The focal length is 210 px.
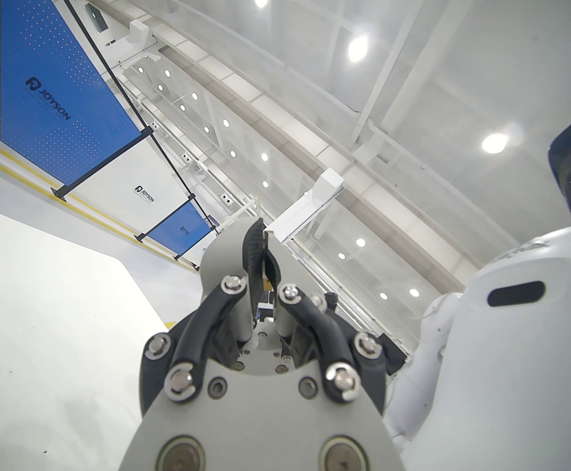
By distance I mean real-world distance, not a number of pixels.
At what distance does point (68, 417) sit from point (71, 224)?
2.222 metres

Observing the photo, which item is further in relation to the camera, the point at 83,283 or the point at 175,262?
the point at 175,262

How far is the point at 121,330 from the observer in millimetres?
456

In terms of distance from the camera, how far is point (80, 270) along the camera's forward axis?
474 mm

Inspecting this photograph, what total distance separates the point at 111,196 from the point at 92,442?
112.17 inches

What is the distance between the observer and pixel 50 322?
31.2cm

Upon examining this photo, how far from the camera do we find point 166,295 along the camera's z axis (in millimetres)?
2654

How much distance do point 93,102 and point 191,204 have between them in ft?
6.782

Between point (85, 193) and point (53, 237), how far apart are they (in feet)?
7.629

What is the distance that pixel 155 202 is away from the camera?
9.869ft

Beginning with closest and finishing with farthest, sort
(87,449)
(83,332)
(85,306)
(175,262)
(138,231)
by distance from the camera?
(87,449) < (83,332) < (85,306) < (138,231) < (175,262)

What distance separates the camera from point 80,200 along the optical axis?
218.7 centimetres

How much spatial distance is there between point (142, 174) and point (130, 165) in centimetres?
21.2

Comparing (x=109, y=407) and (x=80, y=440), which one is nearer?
(x=80, y=440)

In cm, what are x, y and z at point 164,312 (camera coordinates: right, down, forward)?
(-115.1, 80.6, 228.9)

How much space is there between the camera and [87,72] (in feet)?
4.823

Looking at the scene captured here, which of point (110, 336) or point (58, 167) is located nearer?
point (110, 336)

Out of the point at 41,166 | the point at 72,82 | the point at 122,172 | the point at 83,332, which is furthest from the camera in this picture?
the point at 122,172

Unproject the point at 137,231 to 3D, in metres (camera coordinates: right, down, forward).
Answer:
(-2.028, -0.102, 3.204)

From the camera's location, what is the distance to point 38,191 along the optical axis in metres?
1.637

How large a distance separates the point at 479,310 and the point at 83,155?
2747mm

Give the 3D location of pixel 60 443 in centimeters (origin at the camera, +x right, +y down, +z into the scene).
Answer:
(-23.8, 23.3, 20.3)

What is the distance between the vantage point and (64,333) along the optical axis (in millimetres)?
322
